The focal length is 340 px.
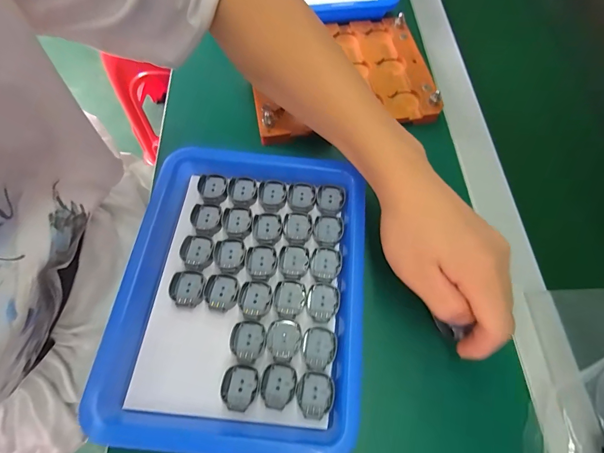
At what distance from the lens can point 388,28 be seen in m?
0.38

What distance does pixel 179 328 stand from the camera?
0.26 meters

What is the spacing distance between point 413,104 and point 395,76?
0.04 metres

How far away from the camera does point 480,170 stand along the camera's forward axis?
31.7cm

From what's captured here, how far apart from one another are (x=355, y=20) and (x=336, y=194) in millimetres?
236

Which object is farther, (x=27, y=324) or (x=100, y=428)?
(x=27, y=324)

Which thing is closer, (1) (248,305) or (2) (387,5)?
(1) (248,305)

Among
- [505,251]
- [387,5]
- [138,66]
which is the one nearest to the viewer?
[505,251]

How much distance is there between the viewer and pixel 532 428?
9.39 inches

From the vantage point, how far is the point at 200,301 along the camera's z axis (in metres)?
0.27

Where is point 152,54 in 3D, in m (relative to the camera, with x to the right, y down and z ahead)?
(-0.123, -0.144, 0.279)

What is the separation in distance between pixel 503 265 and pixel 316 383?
5.70 inches

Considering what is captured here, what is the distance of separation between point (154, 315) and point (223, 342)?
0.06 meters

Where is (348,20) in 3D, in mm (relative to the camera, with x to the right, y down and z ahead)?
(57, -246, 386)

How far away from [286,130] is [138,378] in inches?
9.20

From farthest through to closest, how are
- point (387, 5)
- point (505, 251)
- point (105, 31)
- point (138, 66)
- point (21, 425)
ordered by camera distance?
point (138, 66) > point (387, 5) > point (21, 425) > point (105, 31) > point (505, 251)

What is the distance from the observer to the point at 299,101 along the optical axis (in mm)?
254

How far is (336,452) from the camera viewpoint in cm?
21.4

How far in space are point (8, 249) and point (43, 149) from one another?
0.08m

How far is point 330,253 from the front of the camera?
279 mm

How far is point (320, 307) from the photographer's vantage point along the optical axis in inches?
10.31

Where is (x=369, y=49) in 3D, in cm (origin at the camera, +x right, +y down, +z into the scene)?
(8.0, -20.5, 37.5)

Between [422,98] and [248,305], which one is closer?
[248,305]
